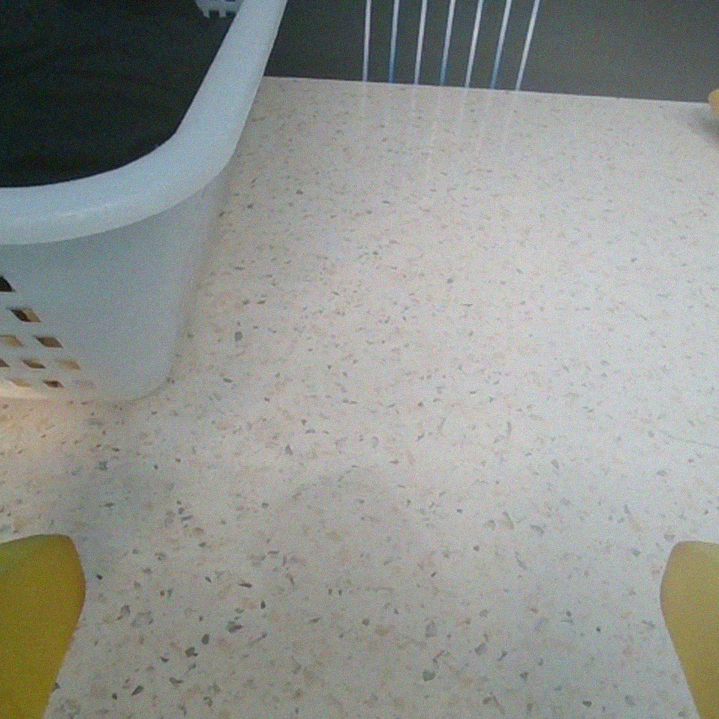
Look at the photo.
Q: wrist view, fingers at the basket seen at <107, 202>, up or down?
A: up
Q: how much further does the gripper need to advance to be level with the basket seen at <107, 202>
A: 3.9 centimeters
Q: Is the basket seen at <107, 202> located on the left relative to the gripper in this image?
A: yep
